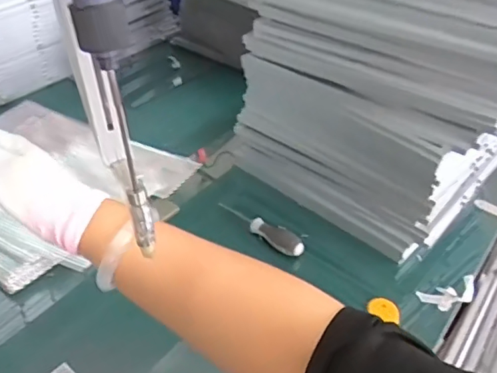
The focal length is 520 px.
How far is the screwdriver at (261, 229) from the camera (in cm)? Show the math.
Opposite edges: (218, 204), (304, 252)
Physical size parallel to the image plane: about 14.8 cm
Size in pixels = sqrt((304 - 218)^2 + (252 - 204)^2) = 98 px
Depth = focal length * physical size / size in pixels = 520 * 14.8 / 98 = 78.5 cm
